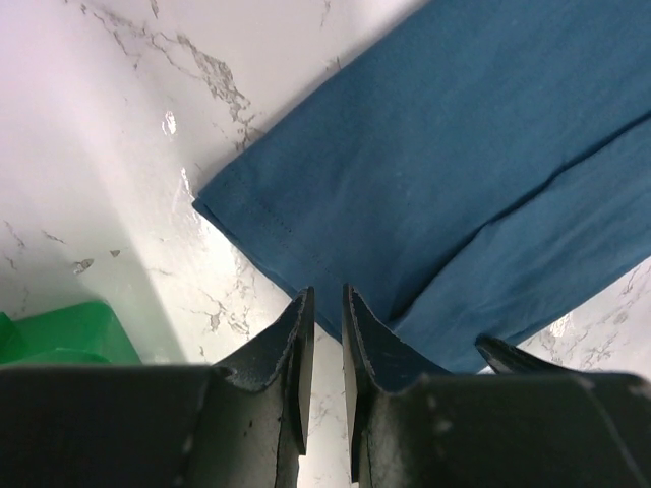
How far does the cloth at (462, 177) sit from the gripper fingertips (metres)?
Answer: 0.104
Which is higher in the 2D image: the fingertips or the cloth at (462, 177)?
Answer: the cloth at (462, 177)
